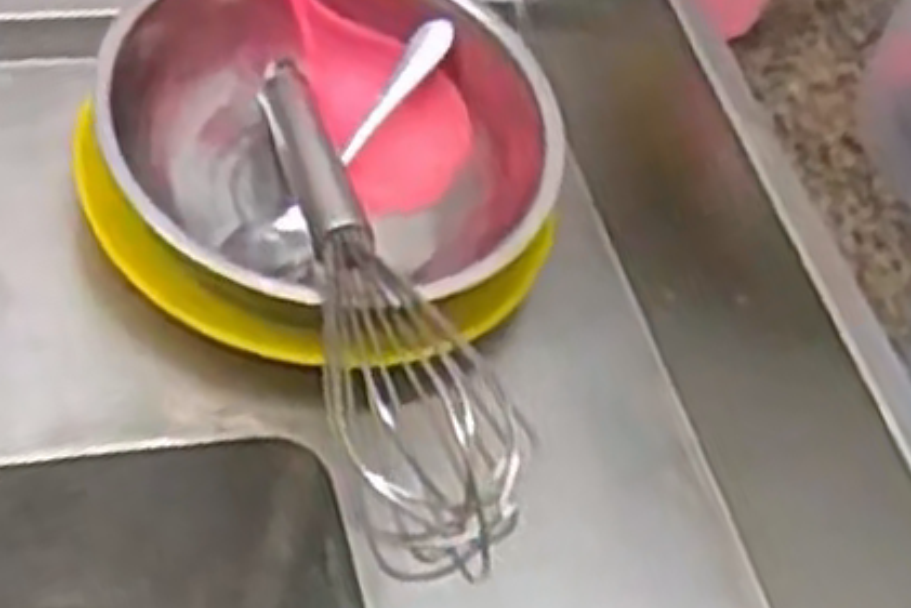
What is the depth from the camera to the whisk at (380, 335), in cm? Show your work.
Opposite edges: (287, 60), (446, 577)
Real size across the view ≈ 21.5 cm
Apparent size = √((446 - 287)² + (577 - 60)²) = 541 px
Focal length ≈ 1500 px
Distance from the camera = focal length × real size / apparent size = 1500 × 21.5 / 541 = 59.6 cm
